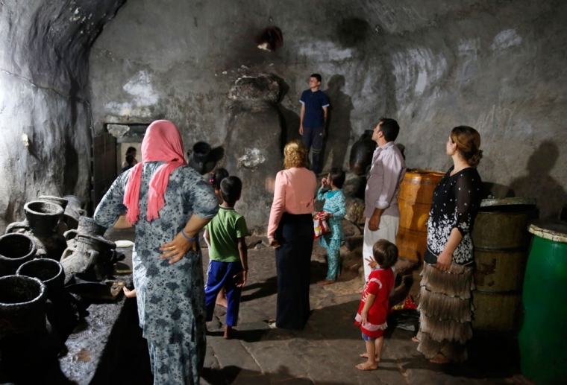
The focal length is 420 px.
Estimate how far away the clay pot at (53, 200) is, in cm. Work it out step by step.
Opposite edges: (39, 195), (66, 205)
Real size ≈ 33.2 cm
Apparent size = √((66 − 39)² + (205 − 195)²) = 29 px
Distance from the camera = focal length × real size / apparent size = 420 × 33.2 / 29 = 480.8 cm
